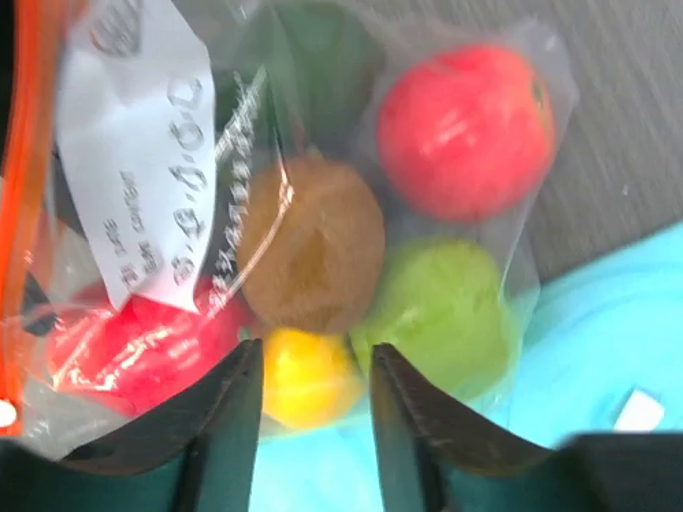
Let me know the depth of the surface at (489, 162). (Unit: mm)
231
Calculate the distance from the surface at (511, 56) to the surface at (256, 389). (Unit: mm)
180
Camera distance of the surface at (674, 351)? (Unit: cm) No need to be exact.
28
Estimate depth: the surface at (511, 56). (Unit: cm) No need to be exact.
23
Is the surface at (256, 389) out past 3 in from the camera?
Yes
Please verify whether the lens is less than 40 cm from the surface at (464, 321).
Yes
